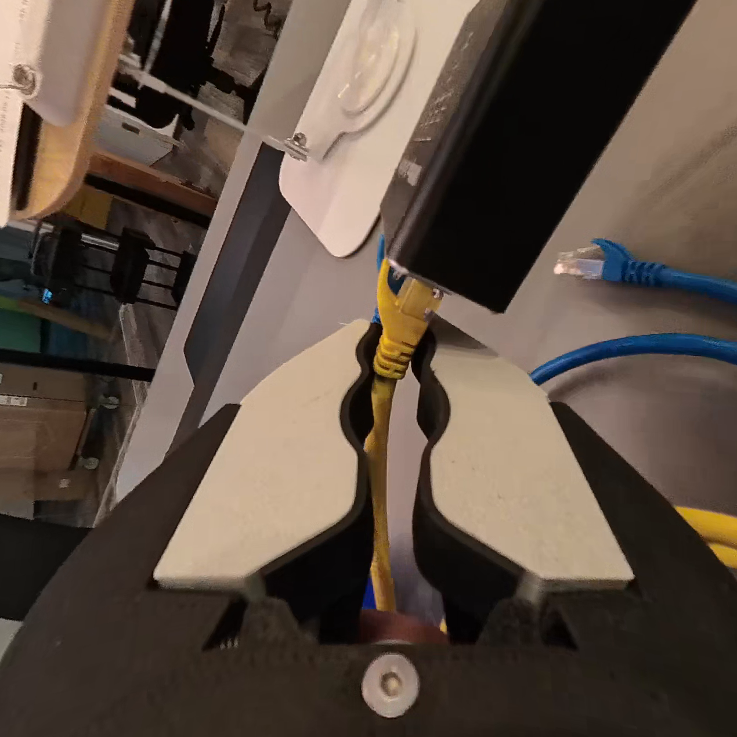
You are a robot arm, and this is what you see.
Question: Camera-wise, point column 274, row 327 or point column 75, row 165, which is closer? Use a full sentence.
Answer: Of point column 274, row 327 and point column 75, row 165, the lower depth value goes to point column 75, row 165.

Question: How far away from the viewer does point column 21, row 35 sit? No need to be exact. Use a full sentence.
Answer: In this image, the depth of point column 21, row 35 is roughly 20 cm.

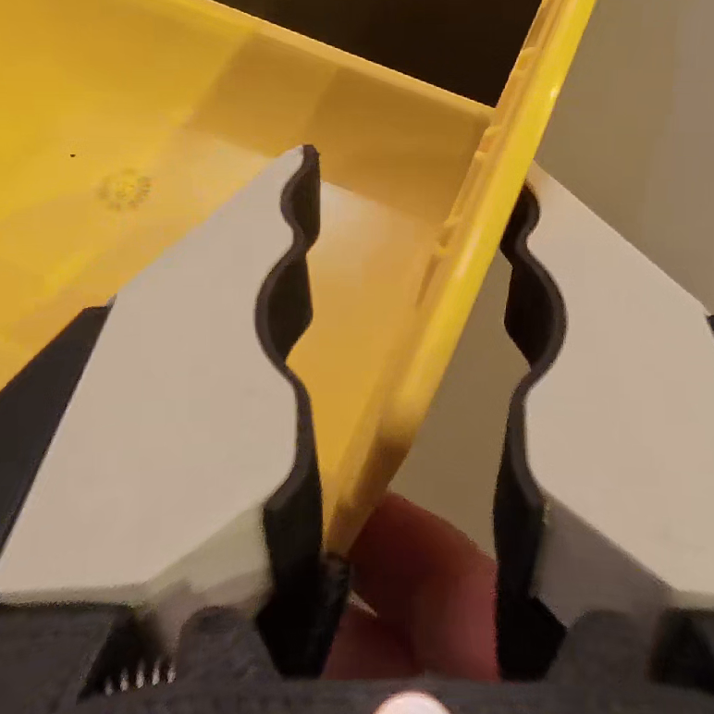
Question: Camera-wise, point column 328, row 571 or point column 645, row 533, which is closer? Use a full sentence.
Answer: Of point column 328, row 571 and point column 645, row 533, the lower depth value goes to point column 645, row 533.

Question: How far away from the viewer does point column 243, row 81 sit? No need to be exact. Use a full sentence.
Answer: In this image, the depth of point column 243, row 81 is roughly 23 cm.

